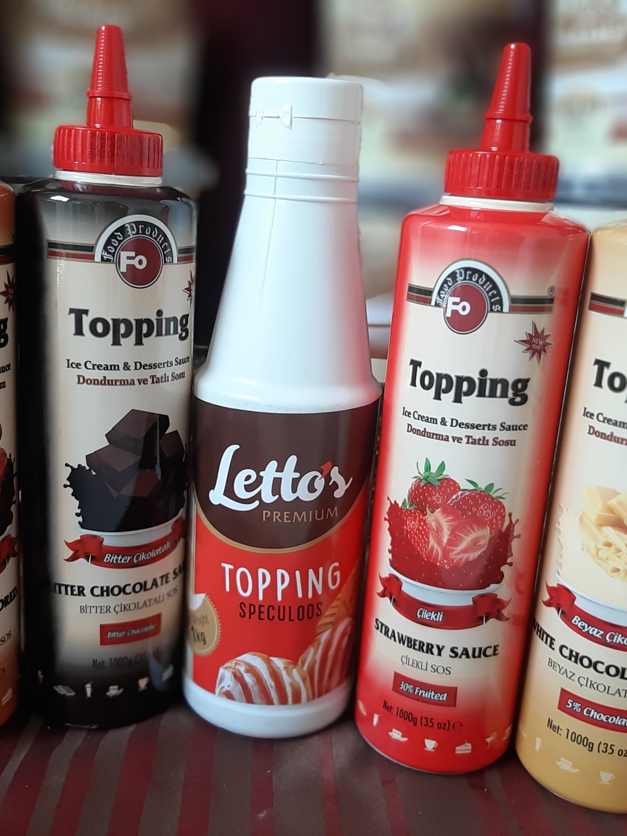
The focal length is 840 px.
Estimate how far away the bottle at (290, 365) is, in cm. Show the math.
Edge pixels: (299, 77), (274, 735)
Real size ≈ 29.5 cm
Size in the image = sqrt((299 - 274)^2 + (735 - 77)^2) = 658 px
Depth = focal length * real size / size in the image = 840 * 29.5 / 658 = 37.7 cm
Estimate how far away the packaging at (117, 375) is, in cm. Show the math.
Edge pixels: (109, 26), (104, 728)
Real size ≈ 29.5 cm
Size in the image = sqrt((109 - 104)^2 + (728 - 26)^2) = 702 px
Depth = focal length * real size / size in the image = 840 * 29.5 / 702 = 35.3 cm
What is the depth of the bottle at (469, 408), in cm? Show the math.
Edge pixels: (528, 45), (418, 770)
Real size ≈ 29.6 cm
Size in the image = sqrt((528 - 418)^2 + (770 - 45)^2) = 733 px
Depth = focal length * real size / size in the image = 840 * 29.6 / 733 = 33.9 cm
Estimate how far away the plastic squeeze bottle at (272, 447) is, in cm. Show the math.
Edge pixels: (296, 78), (276, 738)
Real size ≈ 29.6 cm
Size in the image = sqrt((296 - 276)^2 + (738 - 78)^2) = 660 px
Depth = focal length * real size / size in the image = 840 * 29.6 / 660 = 37.7 cm
